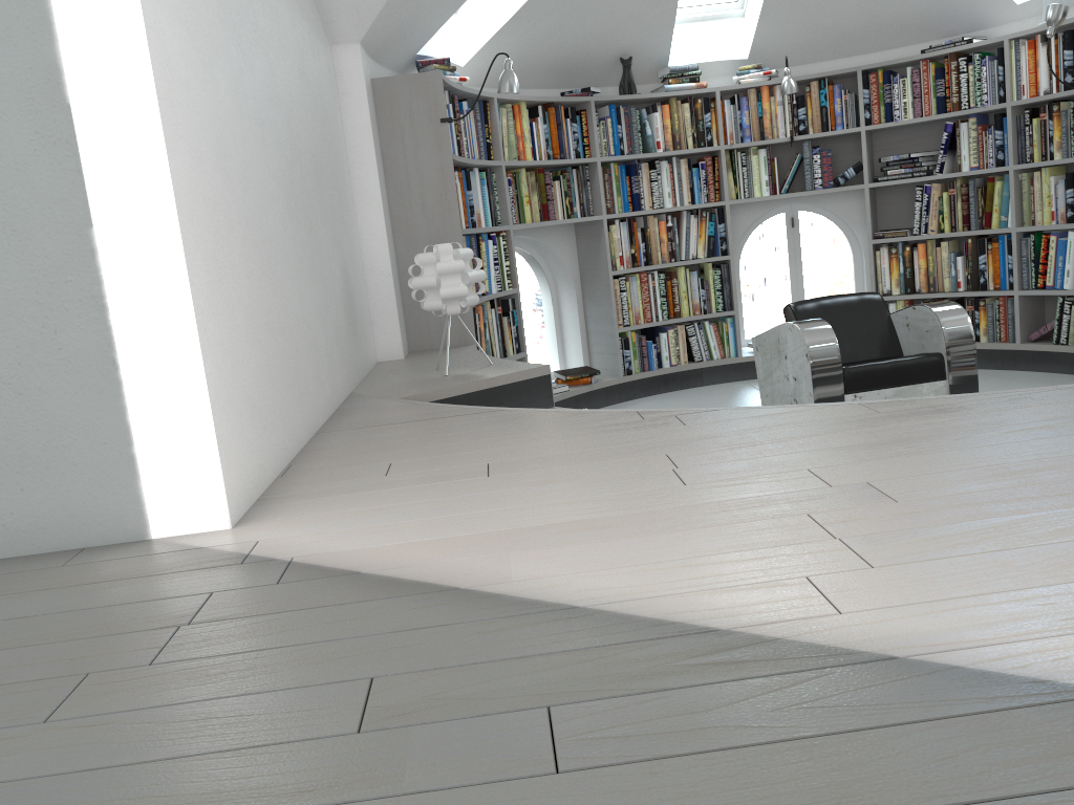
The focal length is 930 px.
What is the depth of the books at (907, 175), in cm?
630.5
